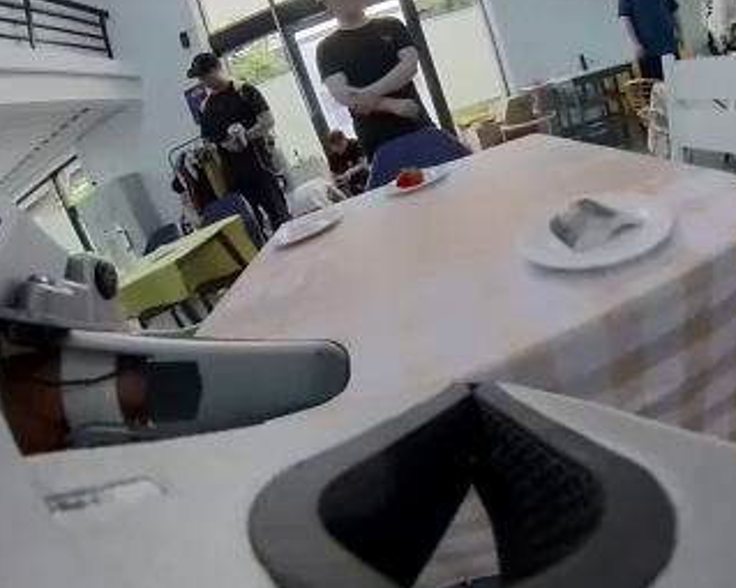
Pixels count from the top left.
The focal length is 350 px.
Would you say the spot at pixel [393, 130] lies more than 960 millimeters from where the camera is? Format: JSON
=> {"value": true}
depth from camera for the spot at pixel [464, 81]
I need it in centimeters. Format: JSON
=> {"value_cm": 352.3}
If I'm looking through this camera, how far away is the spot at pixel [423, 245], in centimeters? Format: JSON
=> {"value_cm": 42.8}
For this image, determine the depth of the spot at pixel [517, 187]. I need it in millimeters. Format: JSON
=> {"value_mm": 462}
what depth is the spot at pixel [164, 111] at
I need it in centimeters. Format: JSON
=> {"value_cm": 380.1}
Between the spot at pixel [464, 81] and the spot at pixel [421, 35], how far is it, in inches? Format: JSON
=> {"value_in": 30.4}
